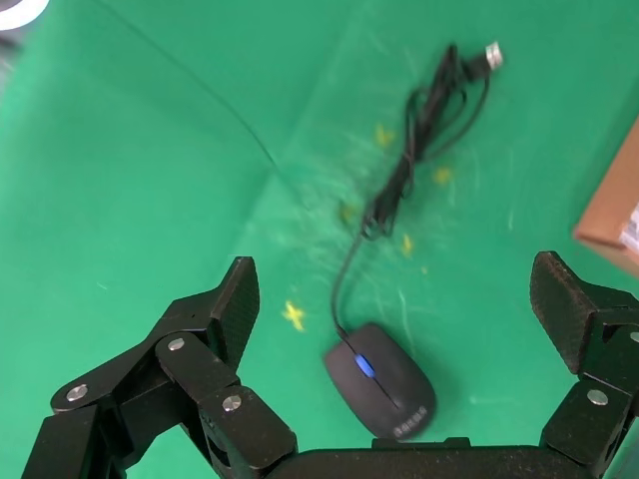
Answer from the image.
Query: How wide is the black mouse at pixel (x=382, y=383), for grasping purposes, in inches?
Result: About 2.2 in
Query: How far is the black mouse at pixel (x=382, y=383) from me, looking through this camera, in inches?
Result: About 12.4 in
